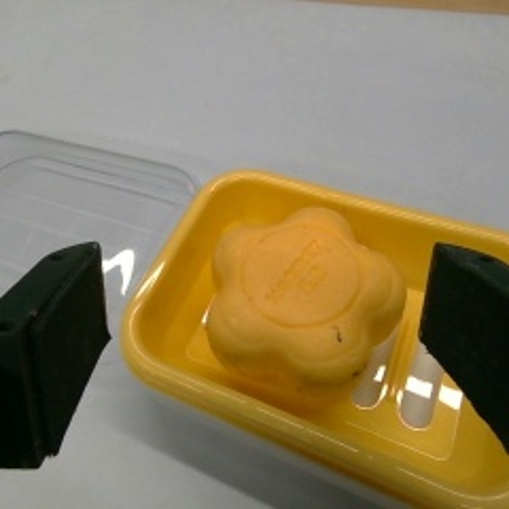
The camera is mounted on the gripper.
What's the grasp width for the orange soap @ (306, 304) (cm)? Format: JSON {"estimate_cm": 6.0}
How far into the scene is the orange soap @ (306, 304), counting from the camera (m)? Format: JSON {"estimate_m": 0.137}
